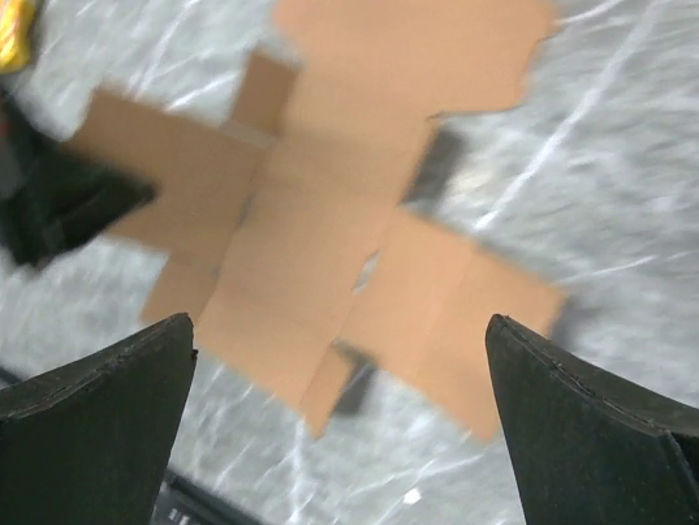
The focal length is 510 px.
The distance from the camera to point (16,370) is 48 cm.
Point (372,240) sits 34 cm from the camera.
Point (234,464) is at a depth of 39 cm.
Point (372,240) and point (533,212) sit about 10 cm from each other.
The estimated depth of point (175,485) from the camera is 41 cm.
The distance from point (175,485) to point (234,464) is 6 cm.
Of point (655,266) and point (341,451), the one nearer the lens is point (655,266).
The direct distance between point (341,451) and point (655,266) works out to 23 cm.
